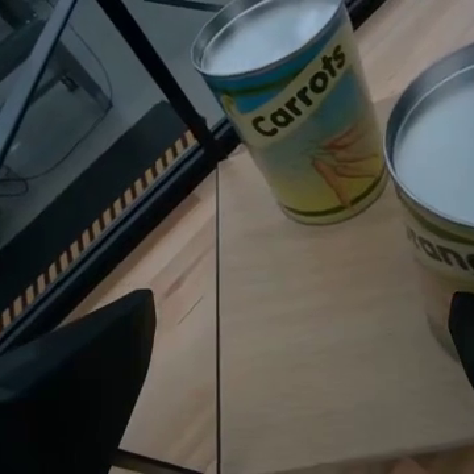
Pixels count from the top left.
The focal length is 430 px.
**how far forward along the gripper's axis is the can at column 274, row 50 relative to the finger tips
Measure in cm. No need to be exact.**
9 centimetres.

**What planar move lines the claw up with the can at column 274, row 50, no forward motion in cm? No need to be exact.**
Left: 1 centimetre, up: 7 centimetres.

